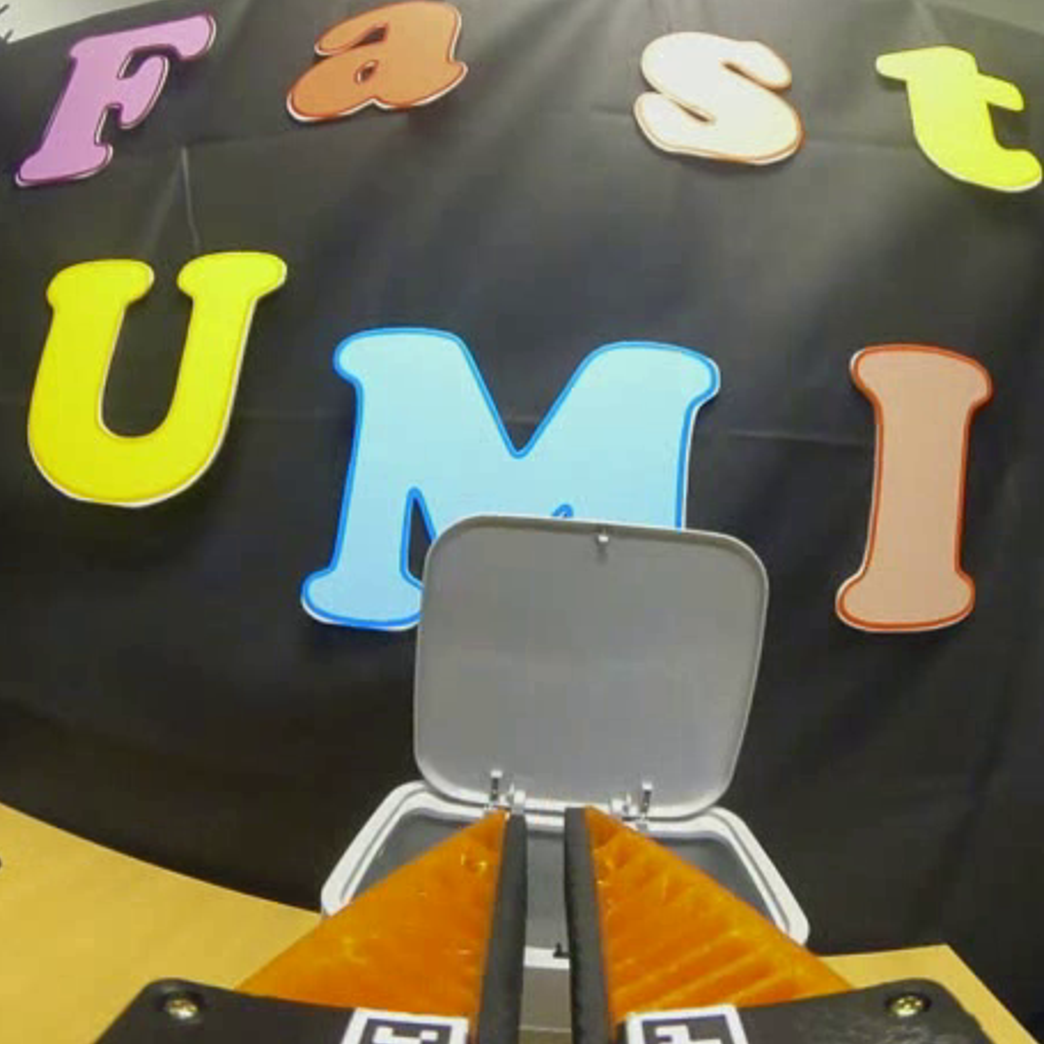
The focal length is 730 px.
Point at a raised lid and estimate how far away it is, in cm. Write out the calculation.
Location: (593, 664)
Opposite edges: (416, 650), (757, 684)
Span in pixels = √((757 − 416)² + (684 − 650)²) = 343 px
Physical span ≈ 19.5 cm
Distance from the camera = focal length × physical span / span in pixels = 730 × 19.5 / 343 = 41.5 cm
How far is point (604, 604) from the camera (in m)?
0.390
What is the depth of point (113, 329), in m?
0.664
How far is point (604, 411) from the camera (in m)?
0.625
